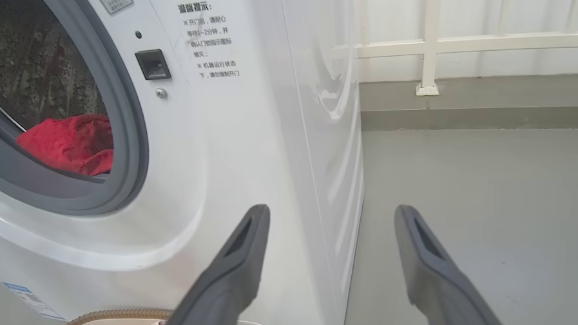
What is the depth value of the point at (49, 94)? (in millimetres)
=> 526 millimeters
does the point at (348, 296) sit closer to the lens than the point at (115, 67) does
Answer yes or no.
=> No
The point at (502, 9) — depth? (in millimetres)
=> 807 millimeters
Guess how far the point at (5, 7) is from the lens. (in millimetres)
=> 461 millimeters
